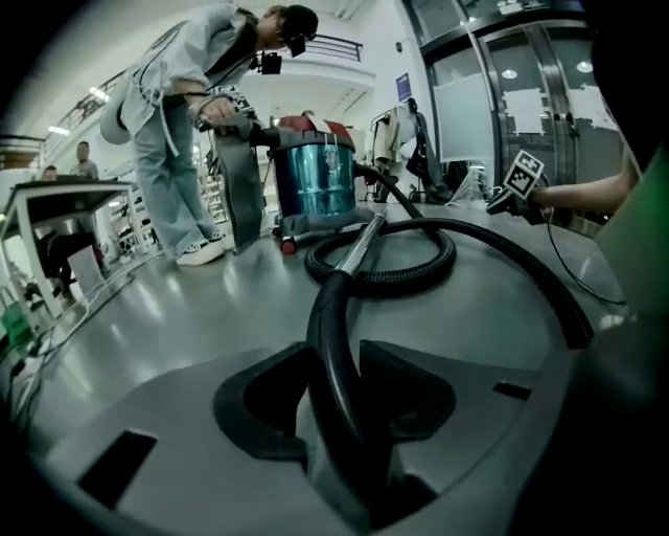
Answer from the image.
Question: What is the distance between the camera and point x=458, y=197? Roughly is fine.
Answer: 60 inches

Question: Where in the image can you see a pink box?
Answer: not visible

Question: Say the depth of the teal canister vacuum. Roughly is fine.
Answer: 18 inches

